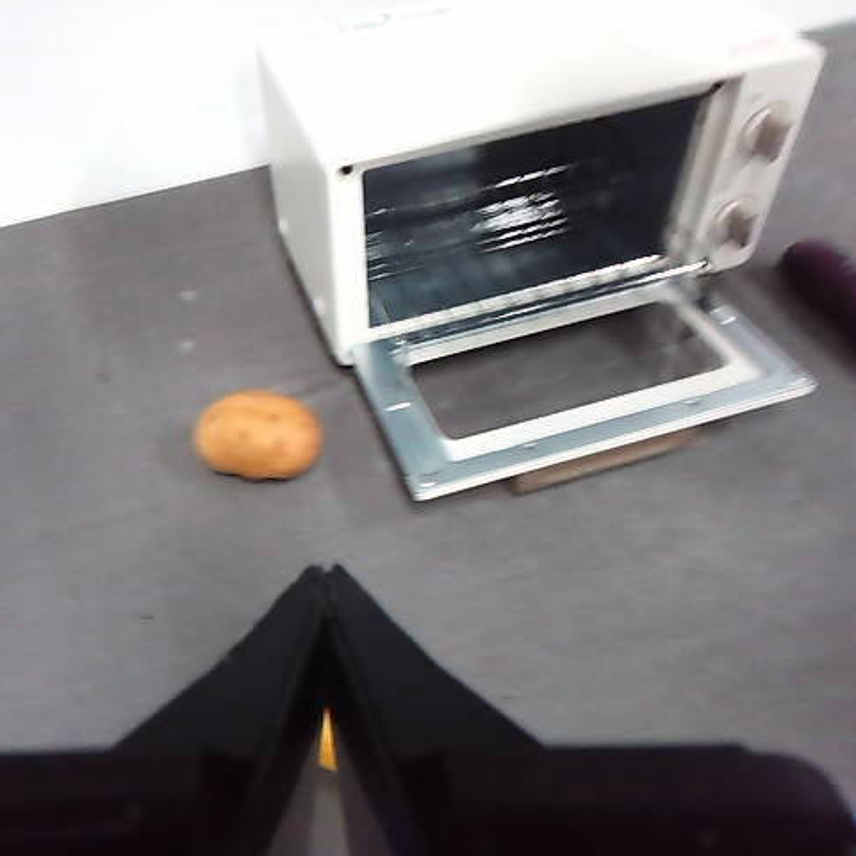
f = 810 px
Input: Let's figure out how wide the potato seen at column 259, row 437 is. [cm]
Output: 6.3
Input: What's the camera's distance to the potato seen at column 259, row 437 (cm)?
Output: 56.8
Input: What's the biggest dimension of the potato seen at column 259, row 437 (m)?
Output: 0.096
